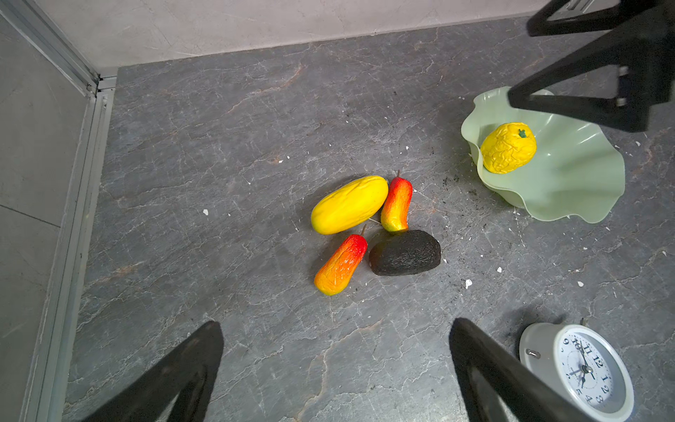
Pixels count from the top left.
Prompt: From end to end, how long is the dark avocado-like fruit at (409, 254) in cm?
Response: Physically, the dark avocado-like fruit at (409, 254) is about 8.8 cm in length.

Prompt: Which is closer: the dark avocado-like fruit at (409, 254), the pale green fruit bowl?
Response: The nearer to the camera, of the dark avocado-like fruit at (409, 254) and the pale green fruit bowl, is the dark avocado-like fruit.

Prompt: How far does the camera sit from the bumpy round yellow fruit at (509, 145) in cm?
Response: The bumpy round yellow fruit at (509, 145) has a depth from the camera of 34.6 cm.

